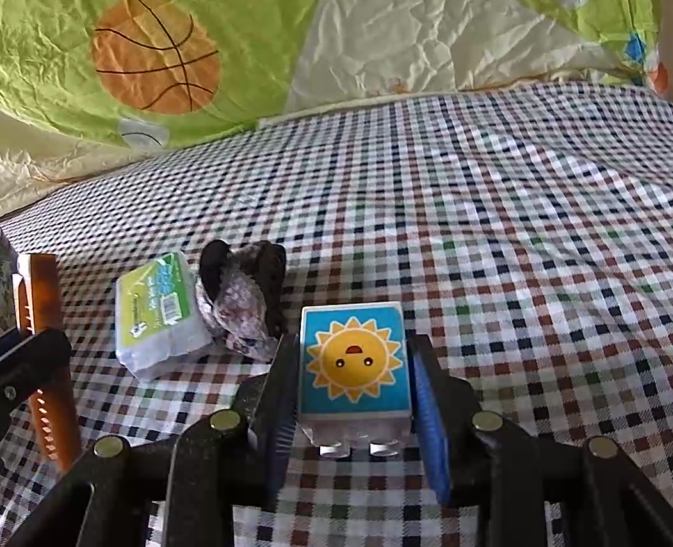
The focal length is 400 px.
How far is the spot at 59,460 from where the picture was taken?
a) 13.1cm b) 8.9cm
a
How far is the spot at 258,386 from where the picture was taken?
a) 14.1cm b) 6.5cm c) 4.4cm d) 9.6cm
d
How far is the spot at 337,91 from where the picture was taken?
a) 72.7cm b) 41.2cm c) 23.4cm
b
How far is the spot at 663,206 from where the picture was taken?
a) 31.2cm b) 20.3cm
b
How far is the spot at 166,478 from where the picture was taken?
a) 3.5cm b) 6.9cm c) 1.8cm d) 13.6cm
b
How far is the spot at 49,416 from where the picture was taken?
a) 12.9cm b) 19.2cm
a
